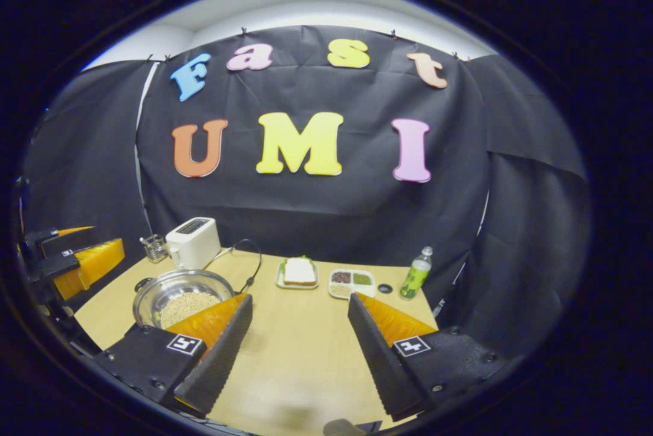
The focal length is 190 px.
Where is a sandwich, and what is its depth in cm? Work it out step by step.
Location: (298, 272)
Edge pixels: (284, 271), (314, 271)
Size in pixels = 314 - 284 = 30 px
True size ~ 10.4 cm
Distance from the camera = focal length * true size / size in pixels = 190 * 10.4 / 30 = 65.9 cm
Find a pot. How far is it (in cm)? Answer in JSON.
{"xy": [182, 297], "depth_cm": 38.5}
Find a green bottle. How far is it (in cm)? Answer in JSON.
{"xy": [415, 281], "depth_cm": 48.7}
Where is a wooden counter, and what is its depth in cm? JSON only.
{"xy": [305, 338], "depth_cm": 41.5}
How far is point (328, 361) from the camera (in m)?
0.343
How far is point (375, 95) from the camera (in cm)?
60.6
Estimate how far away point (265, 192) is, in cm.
82.9
